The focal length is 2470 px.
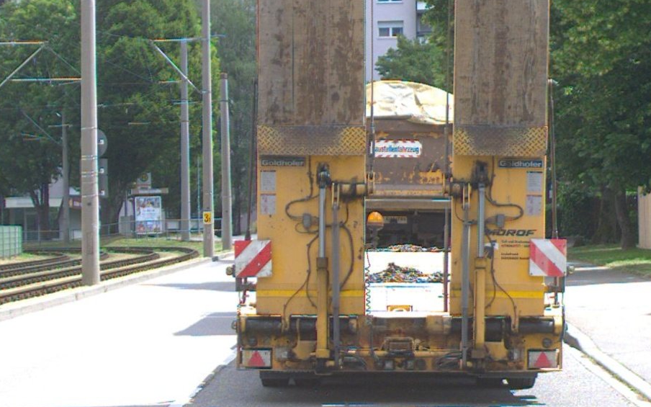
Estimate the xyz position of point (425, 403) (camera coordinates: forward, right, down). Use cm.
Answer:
(1949, 79, 157)

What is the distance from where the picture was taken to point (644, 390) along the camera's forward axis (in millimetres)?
21026

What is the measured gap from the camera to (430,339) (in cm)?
1868

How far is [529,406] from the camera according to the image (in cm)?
1907

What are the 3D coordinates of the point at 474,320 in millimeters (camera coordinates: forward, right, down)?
(18539, 1118, 876)

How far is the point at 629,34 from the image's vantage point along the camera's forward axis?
161 feet

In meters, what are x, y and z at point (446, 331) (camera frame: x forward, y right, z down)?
(18.59, 0.92, 0.96)

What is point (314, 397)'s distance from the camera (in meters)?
19.8

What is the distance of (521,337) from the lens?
18.6 metres

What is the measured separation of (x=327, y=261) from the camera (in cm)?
1852

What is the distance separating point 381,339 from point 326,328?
1.43 ft

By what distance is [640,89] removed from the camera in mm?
52709

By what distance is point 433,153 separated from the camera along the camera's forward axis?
29.6m
